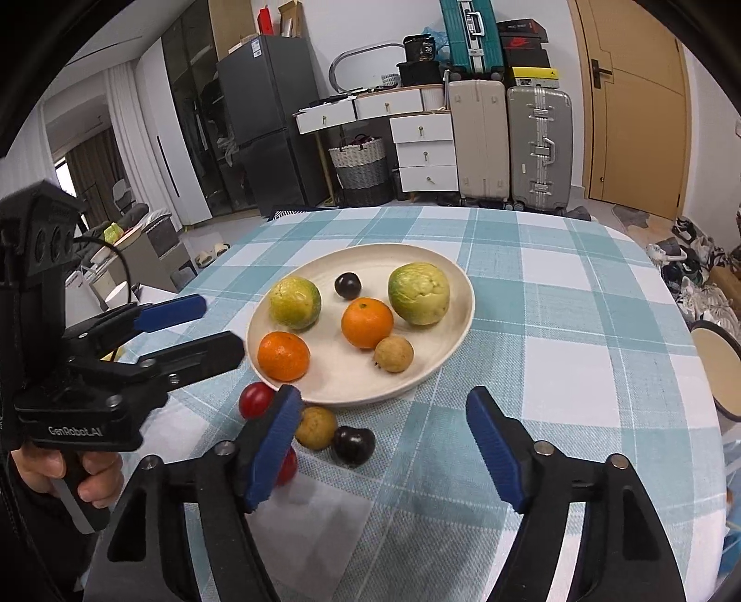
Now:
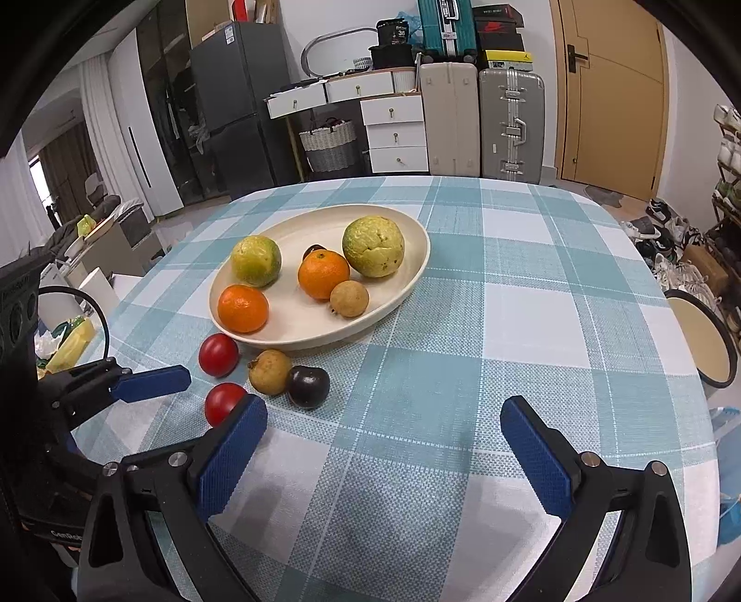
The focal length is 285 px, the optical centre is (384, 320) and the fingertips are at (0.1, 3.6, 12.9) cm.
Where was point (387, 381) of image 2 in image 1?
[430, 441]
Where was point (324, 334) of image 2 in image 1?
[370, 397]
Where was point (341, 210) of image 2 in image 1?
[382, 249]
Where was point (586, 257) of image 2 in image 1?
[621, 304]
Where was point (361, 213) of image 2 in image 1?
[403, 254]
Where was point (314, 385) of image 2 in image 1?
[360, 445]
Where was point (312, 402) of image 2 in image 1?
[357, 459]
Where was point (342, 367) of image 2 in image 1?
[387, 426]
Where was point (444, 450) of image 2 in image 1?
[481, 509]
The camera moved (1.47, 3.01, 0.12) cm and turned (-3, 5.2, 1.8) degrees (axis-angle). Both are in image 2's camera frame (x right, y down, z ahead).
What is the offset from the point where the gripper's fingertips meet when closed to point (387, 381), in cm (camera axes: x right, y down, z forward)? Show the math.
In image 1: (430, 441)
Lens distortion: too large to triangulate
Depth ≈ 17.6 cm
Right of the camera = (x - centre x) * depth / focal length = (387 - 384) * 17.6 / 285 = 0.2 cm
Down from the camera = (y - centre y) * depth / focal length = (381 - 320) * 17.6 / 285 = 3.8 cm
Offset = (right, down, depth) - fingertips = (0.2, 3.8, 17.6) - (0.1, 3.6, 12.9) = (0.1, 0.2, 4.7) cm
Between the fingers? no
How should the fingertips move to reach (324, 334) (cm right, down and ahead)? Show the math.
In image 1: (370, 397)
Lens distortion: small
Without the rotation = (370, 397) rotated by (3, -5.2, -1.8) degrees = (346, 383)
Shift in y = 383 - 334 = 49 px
Pixels from centre = 383 - 320 = 63 px
Depth = (focal length * move down - pixels from centre * move ahead) / shift = (285 * 3.01 - 63 * 0.12) / 49 = (857.85 - 7.56) / 49 = 850.29 / 49 = 17.4 cm
Right of the camera = (x - centre x) * depth / focal length = (324 - 384) * 17.4 / 285 = -3.7 cm
Down from the camera = (y - centre y) * depth / focal length = (334 - 320) * 17.4 / 285 = 0.9 cm
Offset = (right, down, depth) - fingertips = (-3.7, 0.9, 17.4) - (0.1, 3.6, 12.9) = (-3.8, -2.7, 4.5) cm
Between the fingers? no
